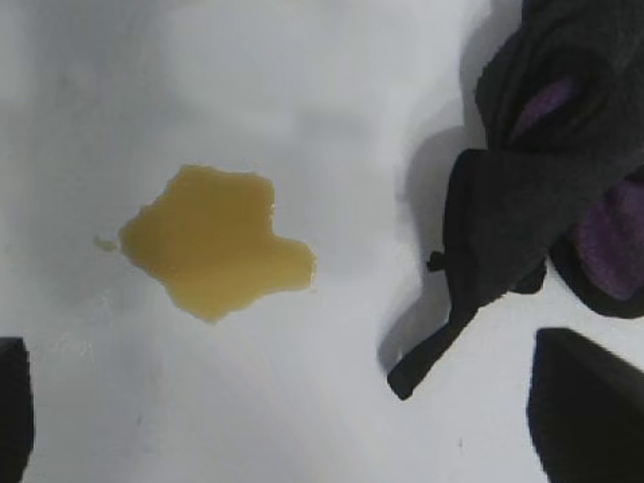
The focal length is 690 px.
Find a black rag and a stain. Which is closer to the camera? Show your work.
Black rag: pixel (566, 182), depth: about 19.6 cm
Stain: pixel (217, 240), depth: about 27.0 cm
Depths: 19.6 < 27.0
Closer to the camera: black rag
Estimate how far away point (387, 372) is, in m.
0.257
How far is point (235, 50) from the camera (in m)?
0.259
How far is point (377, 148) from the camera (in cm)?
24.9
